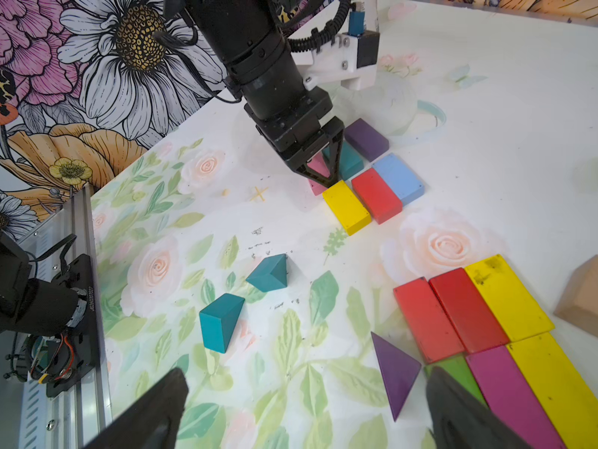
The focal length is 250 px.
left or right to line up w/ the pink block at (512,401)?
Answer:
right
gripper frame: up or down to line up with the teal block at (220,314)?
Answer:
down
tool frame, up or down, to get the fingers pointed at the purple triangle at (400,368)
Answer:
down
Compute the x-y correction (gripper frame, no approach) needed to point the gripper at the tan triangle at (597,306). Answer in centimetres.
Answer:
right: 19.0, down: 2.4
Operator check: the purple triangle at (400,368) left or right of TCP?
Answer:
right
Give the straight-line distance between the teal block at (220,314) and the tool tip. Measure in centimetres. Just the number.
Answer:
19.0
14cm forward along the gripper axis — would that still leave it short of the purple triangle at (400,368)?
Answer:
no
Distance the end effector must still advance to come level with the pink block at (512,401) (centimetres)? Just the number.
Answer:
4.2
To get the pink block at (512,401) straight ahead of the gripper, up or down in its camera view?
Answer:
down
